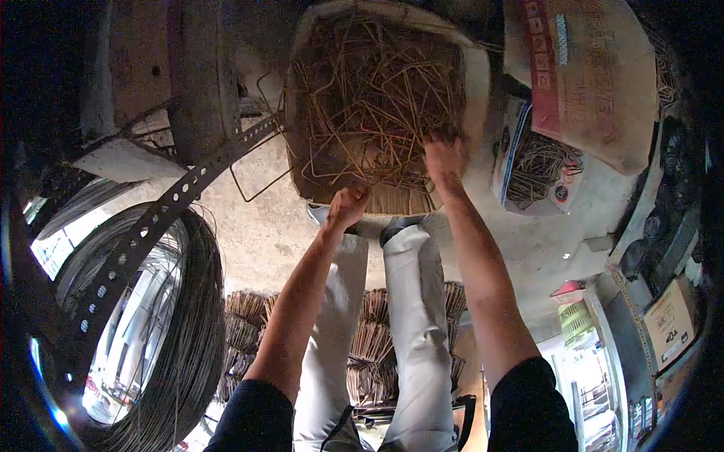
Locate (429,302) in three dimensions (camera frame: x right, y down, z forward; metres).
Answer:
(0.137, 0.162, 0.459)

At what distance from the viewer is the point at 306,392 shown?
352mm

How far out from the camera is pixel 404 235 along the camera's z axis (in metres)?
0.666

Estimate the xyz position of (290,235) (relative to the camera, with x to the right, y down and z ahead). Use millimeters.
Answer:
(-277, 40, 840)

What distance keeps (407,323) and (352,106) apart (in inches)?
19.35

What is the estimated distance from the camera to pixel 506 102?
1.658 ft

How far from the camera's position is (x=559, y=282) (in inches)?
39.43

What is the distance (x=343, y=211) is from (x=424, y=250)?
0.859 ft

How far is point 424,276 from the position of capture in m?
0.516

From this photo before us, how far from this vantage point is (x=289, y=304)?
28.1 cm

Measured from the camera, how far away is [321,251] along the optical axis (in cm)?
36.5

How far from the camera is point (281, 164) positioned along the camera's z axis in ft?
2.169

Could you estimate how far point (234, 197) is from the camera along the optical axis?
28.87 inches

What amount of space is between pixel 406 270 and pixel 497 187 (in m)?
0.366

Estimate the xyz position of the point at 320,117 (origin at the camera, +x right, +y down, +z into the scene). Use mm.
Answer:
(-94, -233, 459)

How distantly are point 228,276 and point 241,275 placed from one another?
4.14 inches

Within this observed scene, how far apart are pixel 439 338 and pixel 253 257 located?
2.744 feet
